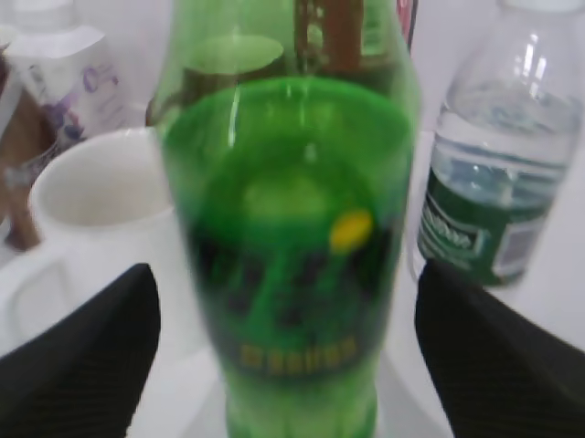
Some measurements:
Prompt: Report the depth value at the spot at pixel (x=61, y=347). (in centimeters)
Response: 8.0 cm

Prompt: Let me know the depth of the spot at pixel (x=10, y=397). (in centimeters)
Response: 6.5 cm

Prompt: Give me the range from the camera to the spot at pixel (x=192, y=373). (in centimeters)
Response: 26.7 cm

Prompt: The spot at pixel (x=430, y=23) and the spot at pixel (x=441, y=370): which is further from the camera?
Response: the spot at pixel (x=430, y=23)

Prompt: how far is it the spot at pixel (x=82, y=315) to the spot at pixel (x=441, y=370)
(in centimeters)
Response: 8.0 cm

